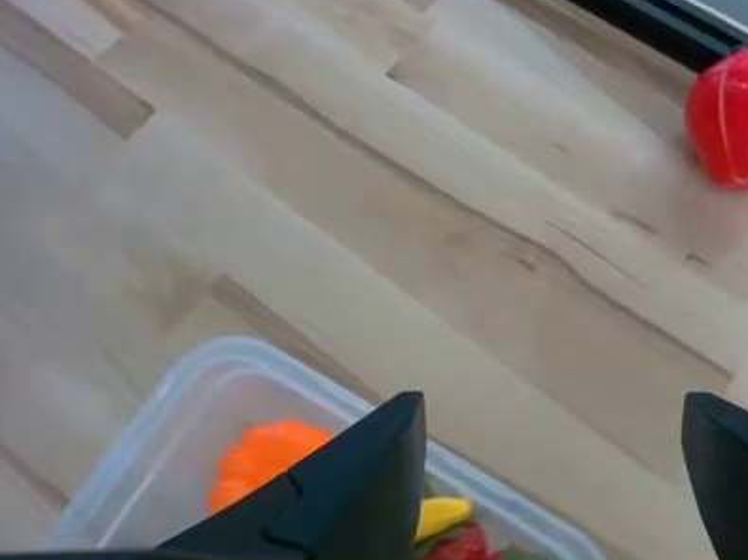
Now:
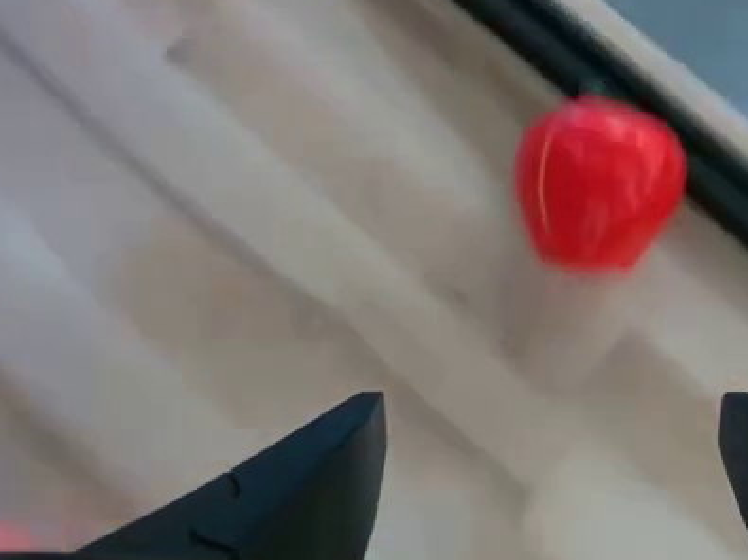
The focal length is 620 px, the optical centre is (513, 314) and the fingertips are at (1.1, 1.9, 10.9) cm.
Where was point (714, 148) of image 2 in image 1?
out of view
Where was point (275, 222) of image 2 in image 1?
[486, 183]
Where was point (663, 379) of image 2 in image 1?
out of view
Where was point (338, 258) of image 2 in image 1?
[540, 206]
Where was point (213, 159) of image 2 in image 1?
[430, 143]
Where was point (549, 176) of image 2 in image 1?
[726, 106]
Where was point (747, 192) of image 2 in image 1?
out of view
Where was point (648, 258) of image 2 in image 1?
out of view
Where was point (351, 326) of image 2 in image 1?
[559, 257]
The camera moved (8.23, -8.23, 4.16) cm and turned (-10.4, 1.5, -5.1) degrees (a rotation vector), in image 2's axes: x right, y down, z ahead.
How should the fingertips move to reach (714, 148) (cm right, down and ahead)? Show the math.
Same point in image 1: out of view, so can't triangulate
Depth by eye ≈ 23.4 cm
Right of the camera = (x − centre x) × depth / focal length = (714 − 513) × 23.4 / 620 = 7.6 cm
Down from the camera = (y − centre y) × depth / focal length = (148 − 314) × 23.4 / 620 = -6.3 cm
From the fingertips = (right, down, depth) − fingertips = (7.6, -6.3, 23.4) − (1.1, 1.9, 10.9) = (6.5, -8.2, 12.5) cm
Between the fingers? no
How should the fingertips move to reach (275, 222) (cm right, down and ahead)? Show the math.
Same point in image 1: (486, 183)
Lens distortion: small
Corrected for the turn = (486, 183) rotated by (10.4, -1.5, 5.1) degrees = (485, 56)
Shift in x = 485 − 275 = 210 px
Pixels from centre = 485 − 513 = -28 px
Depth = (focal length × move right − pixels from centre × move ahead) / shift = (620 × 8.23 − (-28) × 4.16) / 210 = (5102.6 − (-116.48)) / 210 = 5219.08 / 210 = 24.9 cm
Right of the camera = (x − centre x) × depth / focal length = (275 − 513) × 24.9 / 620 = -9.6 cm
Down from the camera = (y − centre y) × depth / focal length = (222 − 314) × 24.9 / 620 = -3.7 cm
From the fingertips = (right, down, depth) − fingertips = (-9.6, -3.7, 24.9) − (1.1, 1.9, 10.9) = (-10.7, -5.6, 14.0) cm
Between the fingers? no
